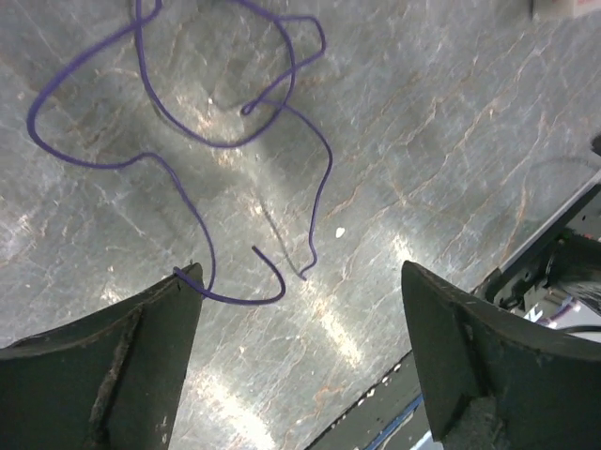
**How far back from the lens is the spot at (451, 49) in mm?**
245 mm

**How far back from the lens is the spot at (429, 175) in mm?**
271 mm

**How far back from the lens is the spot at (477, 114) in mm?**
277 mm

